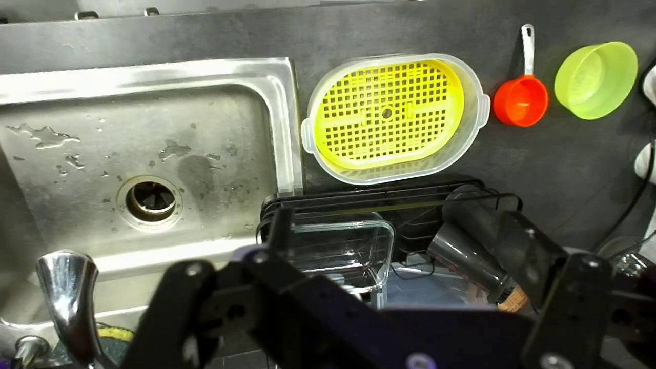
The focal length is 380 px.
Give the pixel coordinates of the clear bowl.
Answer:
(458,139)

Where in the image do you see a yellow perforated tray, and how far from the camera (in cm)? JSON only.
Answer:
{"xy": [394, 123], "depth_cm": 57.8}

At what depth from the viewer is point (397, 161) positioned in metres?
0.60

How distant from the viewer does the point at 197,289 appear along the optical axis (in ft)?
0.32

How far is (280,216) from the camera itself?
14.8cm

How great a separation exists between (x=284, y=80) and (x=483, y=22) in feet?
1.00

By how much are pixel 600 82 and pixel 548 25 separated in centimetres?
16.0

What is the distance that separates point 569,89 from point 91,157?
80.0 cm

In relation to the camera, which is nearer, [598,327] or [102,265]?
[598,327]

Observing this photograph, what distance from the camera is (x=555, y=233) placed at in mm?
773

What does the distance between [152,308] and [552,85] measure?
27.71 inches

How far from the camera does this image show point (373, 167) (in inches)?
23.22

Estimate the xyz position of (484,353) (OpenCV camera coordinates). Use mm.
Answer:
(34, 37, 82)

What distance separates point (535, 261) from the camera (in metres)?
0.13

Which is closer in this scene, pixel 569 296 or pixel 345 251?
pixel 569 296

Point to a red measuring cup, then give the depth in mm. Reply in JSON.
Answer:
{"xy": [521, 101], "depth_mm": 598}

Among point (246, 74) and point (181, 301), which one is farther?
point (246, 74)

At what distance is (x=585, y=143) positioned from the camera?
27.21 inches

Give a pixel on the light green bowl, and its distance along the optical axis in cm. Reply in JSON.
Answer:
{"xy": [597, 79], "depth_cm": 64.0}

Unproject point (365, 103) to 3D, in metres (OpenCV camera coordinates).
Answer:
(0.054, -0.120, 0.552)

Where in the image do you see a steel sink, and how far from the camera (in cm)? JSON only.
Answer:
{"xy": [220, 113], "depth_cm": 65.0}

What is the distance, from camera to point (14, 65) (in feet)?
1.50
